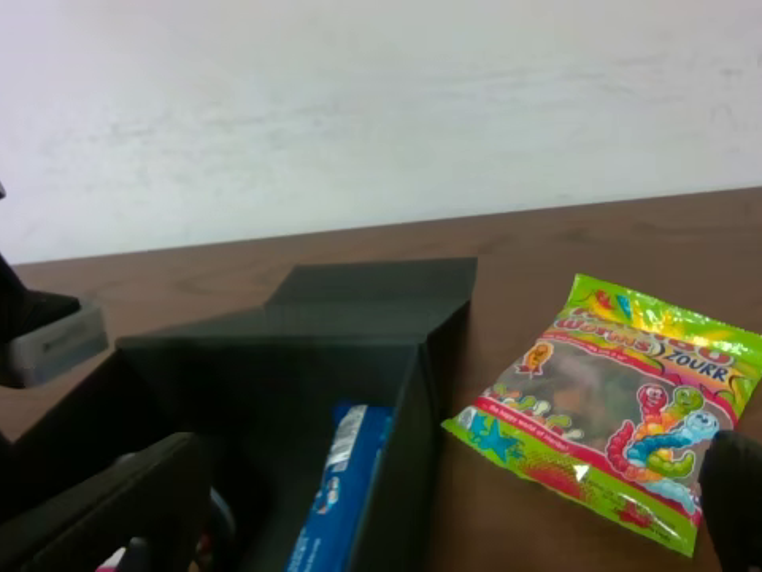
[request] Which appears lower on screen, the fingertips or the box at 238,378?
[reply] The fingertips
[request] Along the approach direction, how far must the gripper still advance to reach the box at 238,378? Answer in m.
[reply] 0.191 m
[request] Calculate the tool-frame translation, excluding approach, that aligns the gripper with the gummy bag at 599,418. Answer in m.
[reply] Right 0.083 m and down 0.116 m
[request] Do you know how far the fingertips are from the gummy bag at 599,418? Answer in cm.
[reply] 21.3 cm
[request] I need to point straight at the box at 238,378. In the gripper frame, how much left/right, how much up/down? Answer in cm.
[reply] Left 13.0 cm and down 11.4 cm
